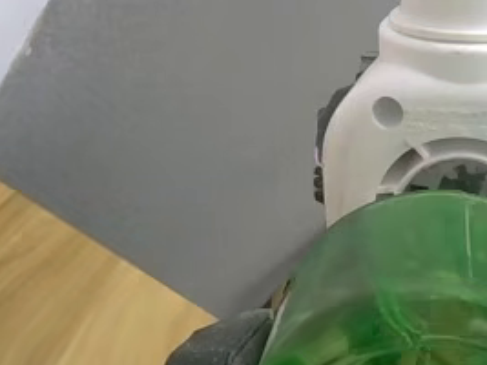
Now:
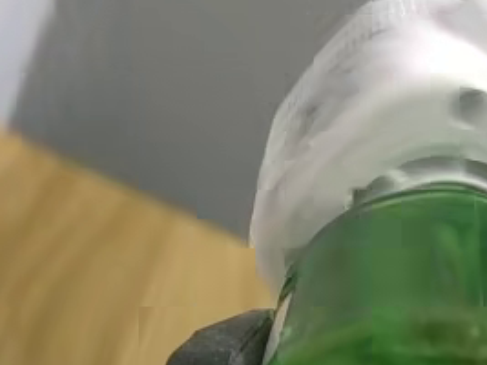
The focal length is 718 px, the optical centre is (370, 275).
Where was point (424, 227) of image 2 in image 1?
moved
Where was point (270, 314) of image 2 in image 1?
on the gripper
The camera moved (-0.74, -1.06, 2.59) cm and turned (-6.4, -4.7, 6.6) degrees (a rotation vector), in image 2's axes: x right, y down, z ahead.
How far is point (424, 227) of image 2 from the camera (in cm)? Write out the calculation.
Same point in image 1: it moved, so can't triangulate
Depth by eye ≈ 8.6 cm
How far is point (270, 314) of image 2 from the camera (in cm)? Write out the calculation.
Same point in image 1: it moves with the camera, so can't triangulate
Depth by eye ≈ 9.6 cm
